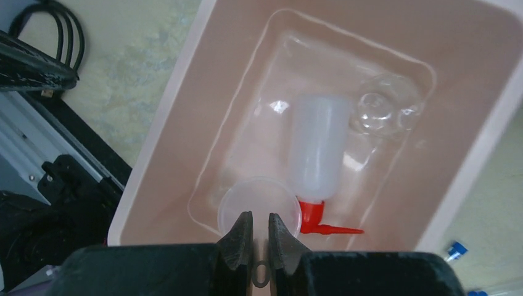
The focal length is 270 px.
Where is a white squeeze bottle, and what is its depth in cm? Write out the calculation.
Pixel: (320, 111)
Endpoints: (314, 95), (328, 233)
Size in the image = √((328 − 314)² + (233 − 95)²) = 139 px
True size ≈ 14.6 cm
Distance from the camera = focal length × true size ÷ size in the image = 270 × 14.6 ÷ 139 = 28.4 cm
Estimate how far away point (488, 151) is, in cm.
16.2
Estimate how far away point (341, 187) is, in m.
0.317
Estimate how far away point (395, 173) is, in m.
0.282
